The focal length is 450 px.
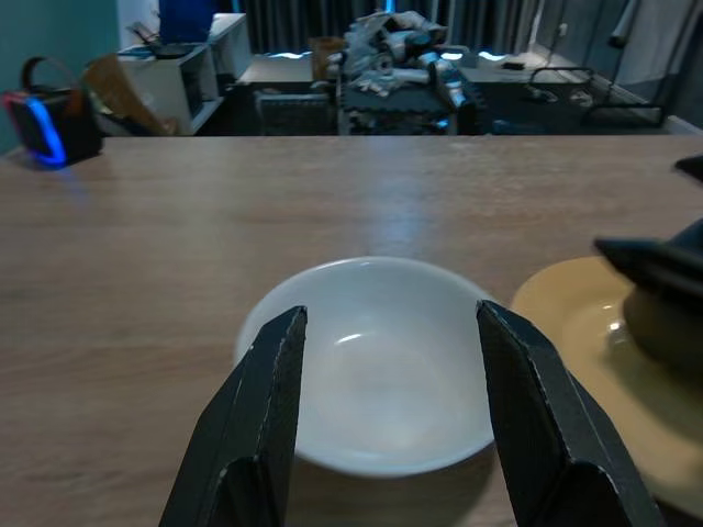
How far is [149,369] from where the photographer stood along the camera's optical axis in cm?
26.6

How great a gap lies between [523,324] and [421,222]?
1.063ft

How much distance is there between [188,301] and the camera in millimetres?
317

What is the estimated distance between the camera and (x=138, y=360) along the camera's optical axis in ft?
0.892

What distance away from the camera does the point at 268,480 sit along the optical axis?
0.225ft

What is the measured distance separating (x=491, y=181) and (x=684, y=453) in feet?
1.061

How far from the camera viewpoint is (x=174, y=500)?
0.064 meters

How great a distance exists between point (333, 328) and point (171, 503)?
20.9cm

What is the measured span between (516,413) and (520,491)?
0.042 feet

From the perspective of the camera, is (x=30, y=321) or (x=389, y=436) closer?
(x=389, y=436)

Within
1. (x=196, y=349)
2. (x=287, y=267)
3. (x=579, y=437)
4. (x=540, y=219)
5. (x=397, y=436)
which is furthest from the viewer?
(x=540, y=219)

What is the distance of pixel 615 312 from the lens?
0.294m

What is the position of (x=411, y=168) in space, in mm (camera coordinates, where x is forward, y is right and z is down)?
(505, 62, -109)

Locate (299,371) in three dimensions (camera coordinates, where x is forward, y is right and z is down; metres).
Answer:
(0.099, -0.012, 0.023)

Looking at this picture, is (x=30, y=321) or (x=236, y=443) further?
(x=30, y=321)

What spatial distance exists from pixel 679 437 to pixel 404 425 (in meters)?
0.134

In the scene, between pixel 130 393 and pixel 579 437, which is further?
pixel 130 393

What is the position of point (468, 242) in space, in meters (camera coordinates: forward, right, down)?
(0.387, 0.096, -0.020)

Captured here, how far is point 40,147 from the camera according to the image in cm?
49.9

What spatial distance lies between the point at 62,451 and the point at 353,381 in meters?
0.149

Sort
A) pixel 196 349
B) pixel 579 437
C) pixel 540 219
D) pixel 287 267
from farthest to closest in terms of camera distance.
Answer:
1. pixel 540 219
2. pixel 287 267
3. pixel 196 349
4. pixel 579 437

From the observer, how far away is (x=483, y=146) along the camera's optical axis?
22.08 inches

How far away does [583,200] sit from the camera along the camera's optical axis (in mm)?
454
